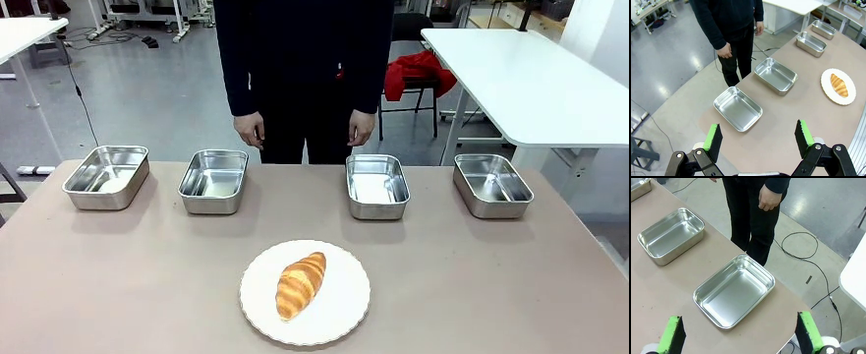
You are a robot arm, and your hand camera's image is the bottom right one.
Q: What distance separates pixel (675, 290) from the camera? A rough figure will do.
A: The camera is separated from pixel (675, 290) by 53 centimetres.
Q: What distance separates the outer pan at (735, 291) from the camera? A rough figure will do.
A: The camera is separated from the outer pan at (735, 291) by 54 centimetres.
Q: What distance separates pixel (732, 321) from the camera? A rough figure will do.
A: The camera is separated from pixel (732, 321) by 50 centimetres.
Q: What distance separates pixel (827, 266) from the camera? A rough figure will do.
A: The camera is separated from pixel (827, 266) by 169 centimetres.
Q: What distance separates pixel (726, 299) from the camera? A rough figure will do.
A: The camera is separated from pixel (726, 299) by 53 centimetres.
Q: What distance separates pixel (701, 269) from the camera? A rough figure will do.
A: The camera is separated from pixel (701, 269) by 57 centimetres.
